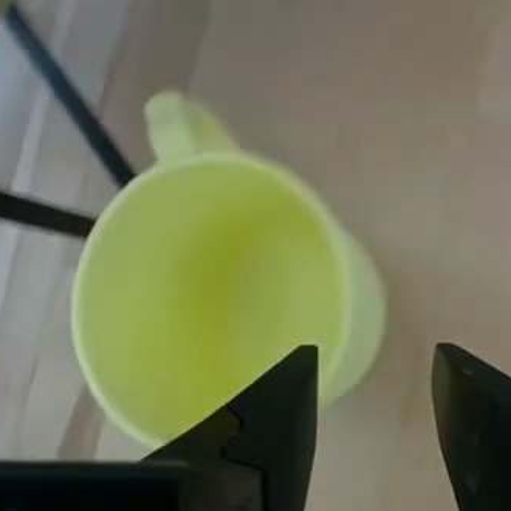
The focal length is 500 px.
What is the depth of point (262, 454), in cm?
6.1
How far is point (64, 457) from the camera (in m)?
0.245
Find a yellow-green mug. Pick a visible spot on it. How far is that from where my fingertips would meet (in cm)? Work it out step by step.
Where the fingertips would meet: pixel (377, 371), depth ≈ 11.0 cm
Yellow-green mug: pixel (228, 277), depth ≈ 19.2 cm
Ahead = object depth - fingertip depth = 19.2 - 11.0 = 8.2 cm
Right of the fingertips ≈ -4.9 cm
Down from the fingertips ≈ -2.1 cm
Total distance = √(ahead² + right² + down²) = √(8.2² + (-4.9)² + (-2.1)²) = 9.8 cm
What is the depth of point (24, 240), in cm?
26.7
